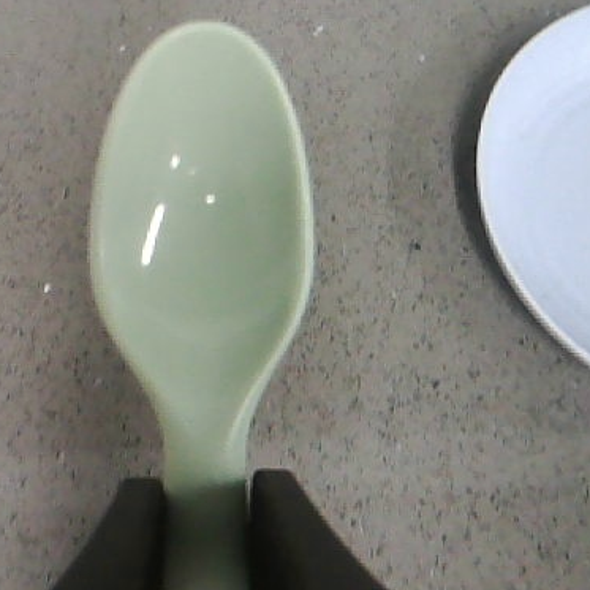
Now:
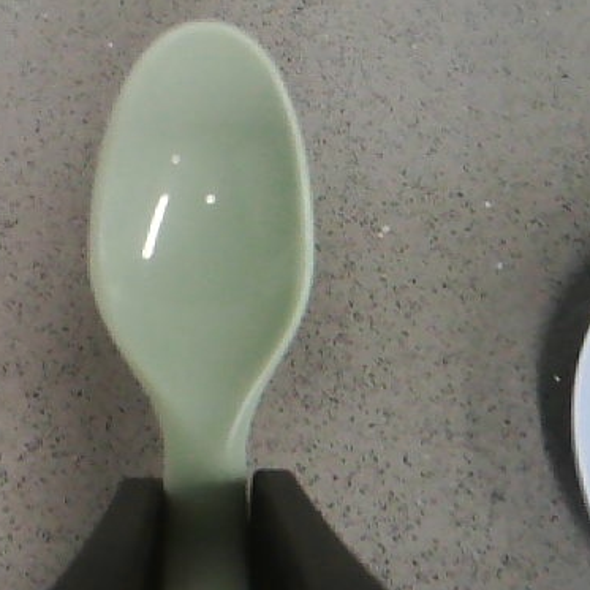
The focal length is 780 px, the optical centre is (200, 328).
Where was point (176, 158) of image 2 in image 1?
moved
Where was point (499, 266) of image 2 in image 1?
[421, 59]
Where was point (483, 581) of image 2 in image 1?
[400, 315]
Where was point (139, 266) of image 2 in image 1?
moved
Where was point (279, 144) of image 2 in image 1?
moved
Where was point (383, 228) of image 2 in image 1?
[318, 29]
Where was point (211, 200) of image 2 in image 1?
moved
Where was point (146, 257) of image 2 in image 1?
moved
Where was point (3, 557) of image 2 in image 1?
out of view
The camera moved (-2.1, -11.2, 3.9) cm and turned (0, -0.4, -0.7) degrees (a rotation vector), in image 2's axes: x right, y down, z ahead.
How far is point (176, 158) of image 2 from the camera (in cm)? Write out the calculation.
In image 1: it moved, so can't triangulate
Estimated depth ≈ 13.5 cm
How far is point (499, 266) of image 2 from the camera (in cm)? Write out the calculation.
In image 1: (421, 59)
Lens distortion: small
With the camera's turn undone = (421, 59) rotated by (0, 0.4, 0.7) degrees = (430, 61)
Disparity in y = 61 − 266 = -205 px
Pixels from centre = 61 − 328 = -267 px
Depth = (focal length × move down − pixels from centre × move ahead) / disparity = (780 × (-11.2) − (-267) × 3.9) / (-205) = (-8736 − (-1041.3)) / (-205) = -7694.7 / (-205) = 37.5 cm
